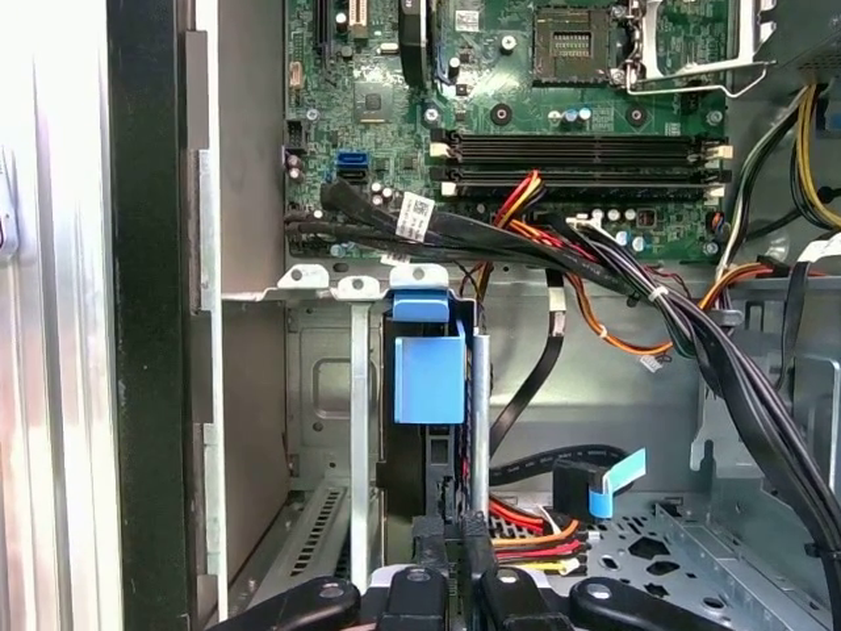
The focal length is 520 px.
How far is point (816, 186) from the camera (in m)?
0.298
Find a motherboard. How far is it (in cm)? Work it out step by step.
Position in the image: (436, 99)
Edges: (287, 130), (724, 130)
Span in pixels = 724 − 287 = 437 px
True span ≈ 24.2 cm
Distance = focal length × true span / span in pixels = 520 × 24.2 / 437 = 28.8 cm
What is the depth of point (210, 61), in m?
0.141
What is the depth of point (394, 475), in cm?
16.3
